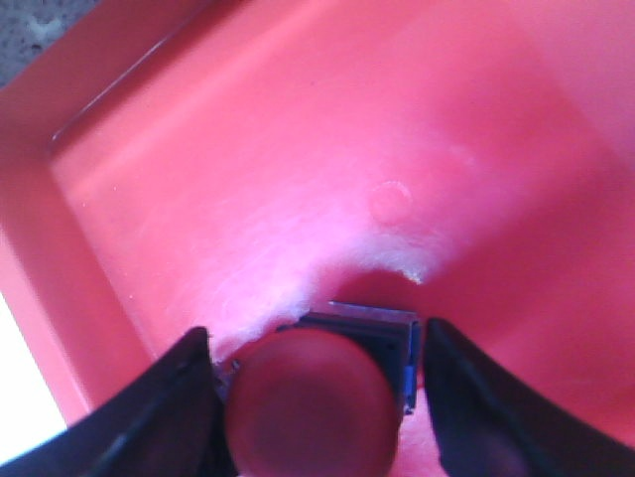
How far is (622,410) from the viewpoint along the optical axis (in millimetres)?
151

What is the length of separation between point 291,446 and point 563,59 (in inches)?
5.61

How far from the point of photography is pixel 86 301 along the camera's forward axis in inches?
7.54

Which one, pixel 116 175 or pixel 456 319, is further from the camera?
pixel 116 175

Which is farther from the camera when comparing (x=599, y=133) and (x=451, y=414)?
(x=599, y=133)

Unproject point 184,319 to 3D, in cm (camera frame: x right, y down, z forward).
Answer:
(-5.1, 3.6, 19.3)

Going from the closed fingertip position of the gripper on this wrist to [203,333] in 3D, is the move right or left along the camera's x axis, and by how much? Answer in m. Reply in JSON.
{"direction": "left", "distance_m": 0.027}

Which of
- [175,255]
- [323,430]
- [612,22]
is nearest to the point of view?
[323,430]

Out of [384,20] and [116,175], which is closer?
[384,20]

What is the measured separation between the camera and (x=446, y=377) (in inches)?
3.92

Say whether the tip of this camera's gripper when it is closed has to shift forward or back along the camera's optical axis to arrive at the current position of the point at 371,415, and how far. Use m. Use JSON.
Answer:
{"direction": "back", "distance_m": 0.020}

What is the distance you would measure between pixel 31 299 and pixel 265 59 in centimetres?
12.4

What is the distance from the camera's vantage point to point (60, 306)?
0.602 feet

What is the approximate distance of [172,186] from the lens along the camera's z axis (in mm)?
196

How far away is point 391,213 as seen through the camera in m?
0.172

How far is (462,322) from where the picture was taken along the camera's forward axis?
16.4 cm

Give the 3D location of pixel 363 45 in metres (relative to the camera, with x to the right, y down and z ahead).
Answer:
(0.018, -0.065, 0.176)

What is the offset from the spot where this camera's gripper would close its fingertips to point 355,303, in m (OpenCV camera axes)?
(0.012, -0.005, 0.058)

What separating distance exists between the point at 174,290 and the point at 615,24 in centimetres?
17.9

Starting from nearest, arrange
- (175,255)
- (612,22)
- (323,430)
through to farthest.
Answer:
(323,430)
(612,22)
(175,255)

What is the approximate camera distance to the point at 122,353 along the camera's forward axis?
0.621 ft

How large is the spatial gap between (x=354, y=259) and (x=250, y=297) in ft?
0.141

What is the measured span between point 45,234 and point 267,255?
0.297 feet

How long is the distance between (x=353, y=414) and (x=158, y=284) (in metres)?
0.123

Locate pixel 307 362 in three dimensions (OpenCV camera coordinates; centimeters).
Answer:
(-0.2, 2.8, 10.0)

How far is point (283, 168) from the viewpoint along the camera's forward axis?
7.20 inches

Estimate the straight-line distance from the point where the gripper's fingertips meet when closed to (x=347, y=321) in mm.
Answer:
13
